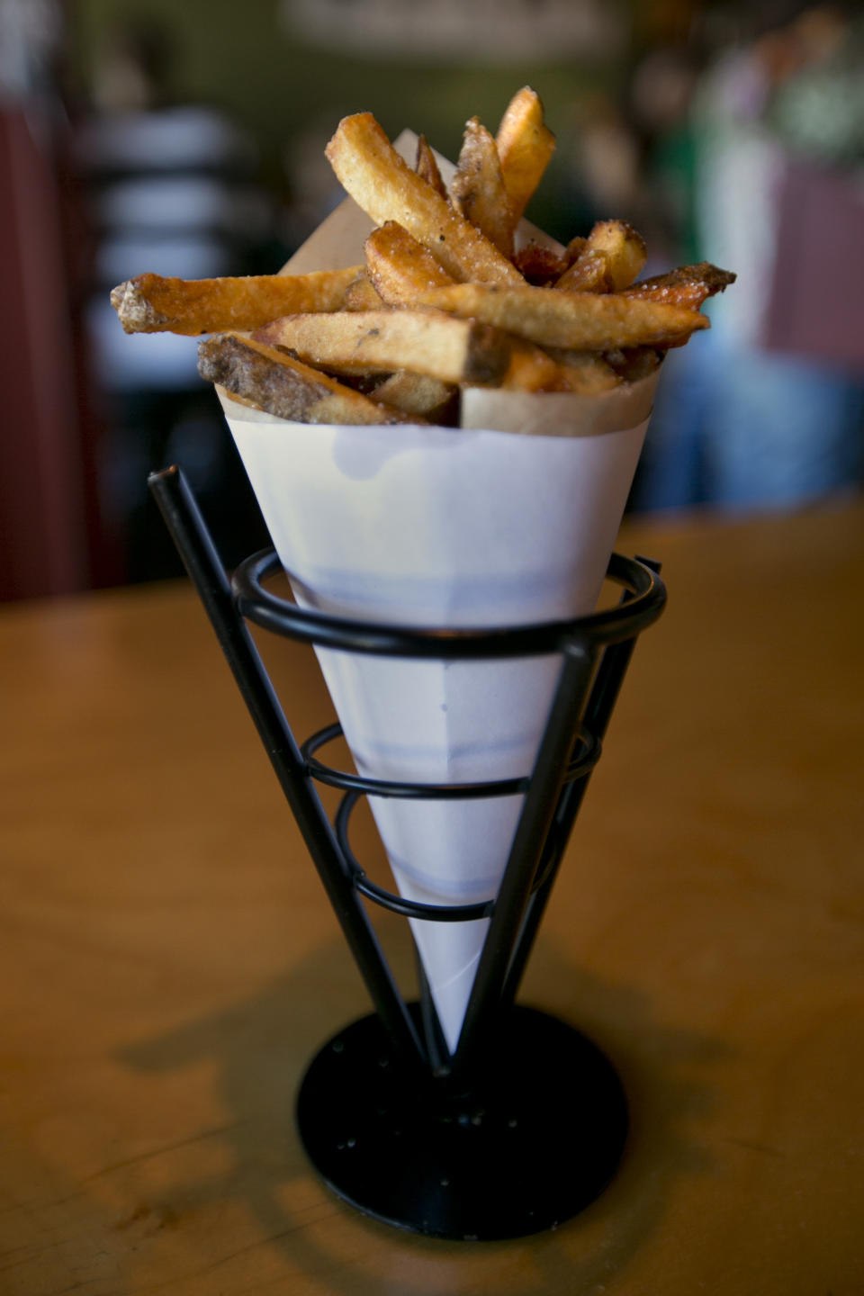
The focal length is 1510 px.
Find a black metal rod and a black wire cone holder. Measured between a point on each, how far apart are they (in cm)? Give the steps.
Black metal rod: pixel (283, 753), depth ≈ 38.1 cm
Black wire cone holder: pixel (398, 1059), depth ≈ 42.5 cm
Gap across the image ≈ 9.4 cm
Depth gap = 42.5 − 38.1 = 4.4 cm
Total distance = √(gap across the image² + depth gap²) = √(9.4² + 4.4²) = 10.4 cm
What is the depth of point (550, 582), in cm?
36.6
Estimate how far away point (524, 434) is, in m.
0.337
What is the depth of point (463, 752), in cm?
38.8
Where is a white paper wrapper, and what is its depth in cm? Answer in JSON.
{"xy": [447, 574], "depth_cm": 35.5}
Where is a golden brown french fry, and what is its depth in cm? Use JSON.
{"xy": [566, 315], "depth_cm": 33.6}
